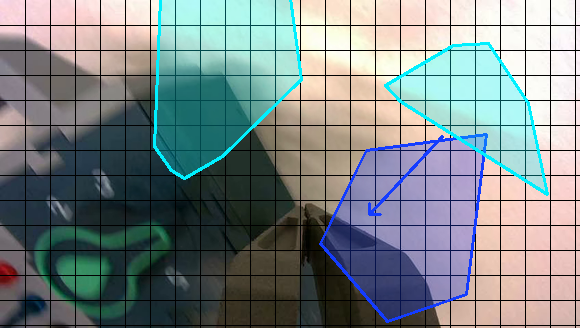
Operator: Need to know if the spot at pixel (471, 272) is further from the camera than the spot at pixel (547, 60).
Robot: Yes.
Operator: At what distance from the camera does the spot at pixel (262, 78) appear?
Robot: 19.2 centimeters.
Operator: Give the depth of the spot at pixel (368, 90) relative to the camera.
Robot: 18.7 centimeters.
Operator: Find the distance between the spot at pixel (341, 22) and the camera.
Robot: 17.6 centimeters.
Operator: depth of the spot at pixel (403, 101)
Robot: 18.7 centimeters.
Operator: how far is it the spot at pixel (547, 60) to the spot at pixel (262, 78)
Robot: 17.3 centimeters.
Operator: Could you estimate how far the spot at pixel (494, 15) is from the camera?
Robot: 16.7 centimeters.
